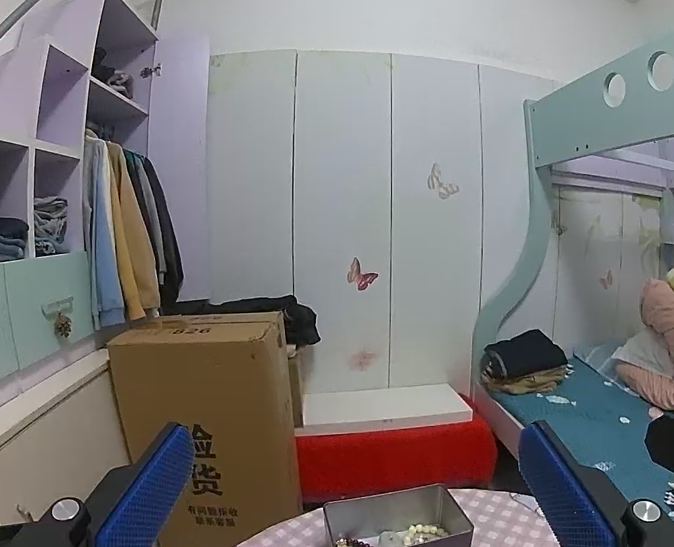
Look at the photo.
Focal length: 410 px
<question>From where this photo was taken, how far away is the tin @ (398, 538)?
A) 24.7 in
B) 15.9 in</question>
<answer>B</answer>
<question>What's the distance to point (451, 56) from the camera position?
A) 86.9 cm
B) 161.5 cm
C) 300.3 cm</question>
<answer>B</answer>
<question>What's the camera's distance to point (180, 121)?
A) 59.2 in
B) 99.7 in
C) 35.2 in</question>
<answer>A</answer>
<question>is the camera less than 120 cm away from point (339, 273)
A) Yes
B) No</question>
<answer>B</answer>
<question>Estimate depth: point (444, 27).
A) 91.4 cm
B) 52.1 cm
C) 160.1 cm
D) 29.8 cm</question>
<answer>C</answer>
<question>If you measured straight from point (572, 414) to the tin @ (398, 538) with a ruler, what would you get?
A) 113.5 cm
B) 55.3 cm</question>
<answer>A</answer>
